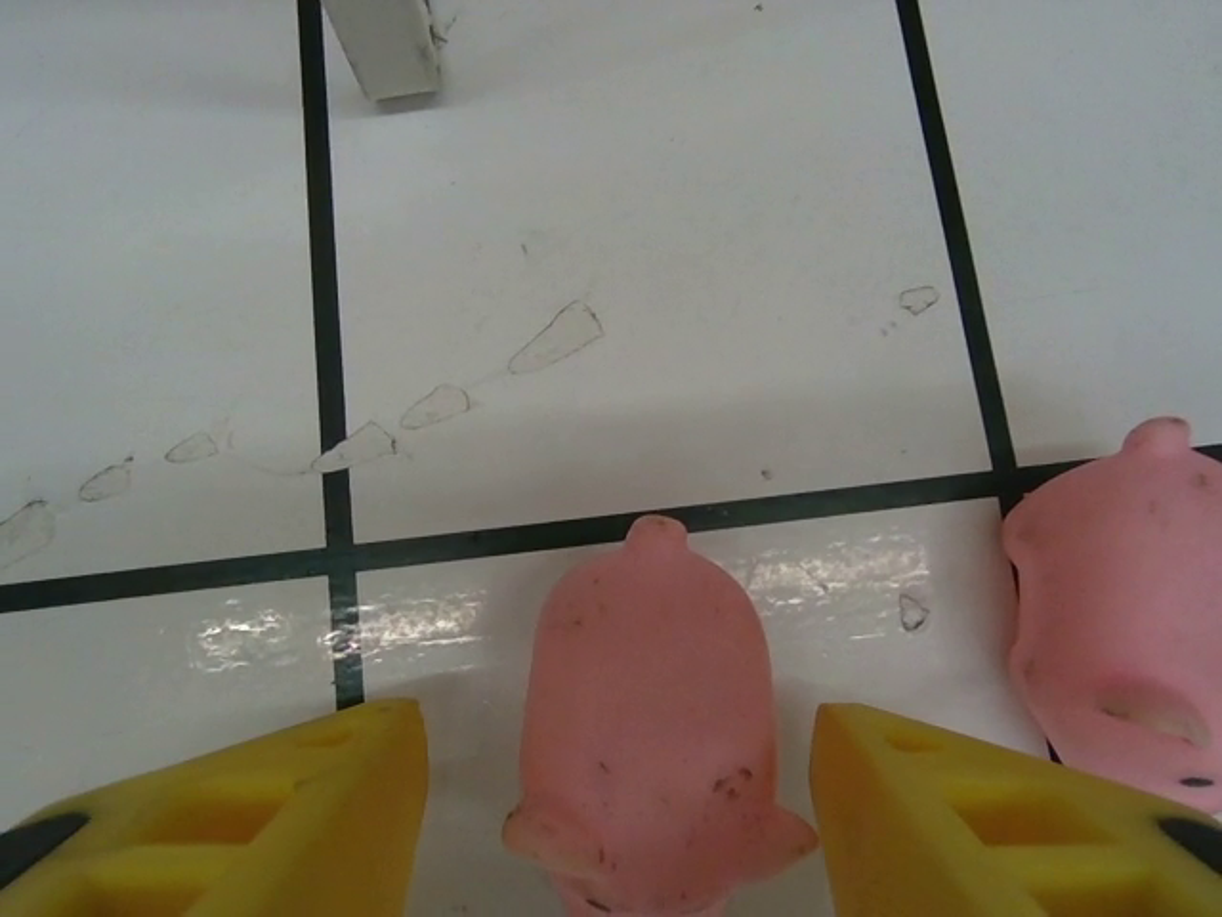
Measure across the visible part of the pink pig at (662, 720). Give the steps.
Physical span: about 3.1 cm
Edge pixels: (521, 756), (774, 692)
Span in pixels = sqrt((774 - 521)^2 + (756 - 692)^2) = 261 px
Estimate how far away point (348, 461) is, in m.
0.111
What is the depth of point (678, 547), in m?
0.090
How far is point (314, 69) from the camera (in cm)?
12.1
